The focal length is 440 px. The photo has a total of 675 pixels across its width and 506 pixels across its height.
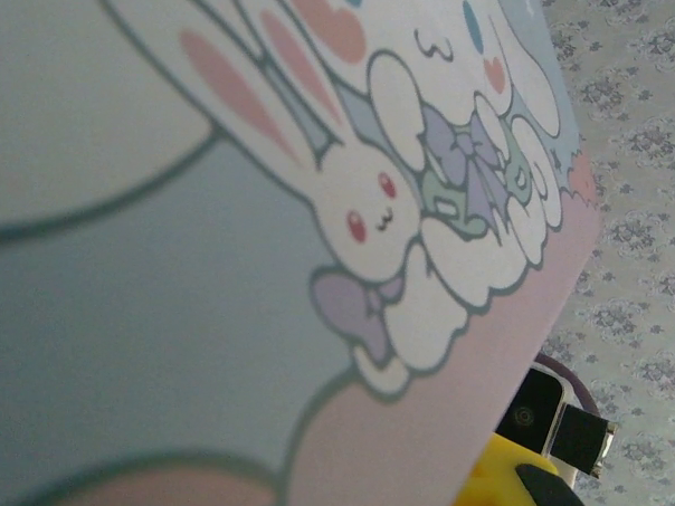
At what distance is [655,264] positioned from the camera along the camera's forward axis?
0.538 meters

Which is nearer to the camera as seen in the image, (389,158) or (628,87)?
(389,158)

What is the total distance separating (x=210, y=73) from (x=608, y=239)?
2.046 ft

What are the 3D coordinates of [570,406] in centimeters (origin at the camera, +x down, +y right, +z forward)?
(5.5, 8.4, 15.5)

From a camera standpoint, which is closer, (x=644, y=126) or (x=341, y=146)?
(x=341, y=146)

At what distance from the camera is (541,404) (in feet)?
0.511

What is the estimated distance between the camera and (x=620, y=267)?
55.4 cm

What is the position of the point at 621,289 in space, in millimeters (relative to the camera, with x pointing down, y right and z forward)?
(47, 365, 556)

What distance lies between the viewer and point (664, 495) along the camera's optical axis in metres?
0.556

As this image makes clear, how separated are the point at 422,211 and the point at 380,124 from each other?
0.014 m

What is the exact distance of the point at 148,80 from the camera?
46 mm

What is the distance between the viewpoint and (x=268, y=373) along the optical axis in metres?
0.048

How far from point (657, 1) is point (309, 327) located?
678mm

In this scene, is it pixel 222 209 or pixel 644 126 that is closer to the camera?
pixel 222 209

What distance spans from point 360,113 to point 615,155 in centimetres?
60.5

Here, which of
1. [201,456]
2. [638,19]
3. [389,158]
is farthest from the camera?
[638,19]

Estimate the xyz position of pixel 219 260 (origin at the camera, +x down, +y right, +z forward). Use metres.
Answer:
(0.001, -0.013, 0.048)

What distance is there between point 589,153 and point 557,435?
509mm

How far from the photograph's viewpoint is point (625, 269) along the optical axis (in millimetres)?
552

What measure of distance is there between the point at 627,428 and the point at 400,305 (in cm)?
66.6

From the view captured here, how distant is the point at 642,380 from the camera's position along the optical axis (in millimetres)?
555

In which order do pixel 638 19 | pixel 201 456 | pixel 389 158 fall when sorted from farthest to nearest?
pixel 638 19
pixel 389 158
pixel 201 456

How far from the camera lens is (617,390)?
22.33 inches
